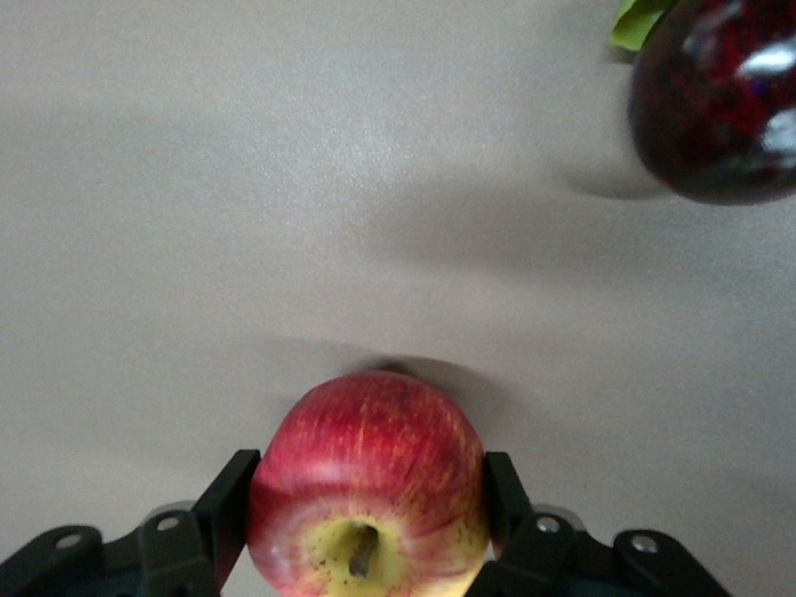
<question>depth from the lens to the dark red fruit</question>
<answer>about 10.3 centimetres</answer>
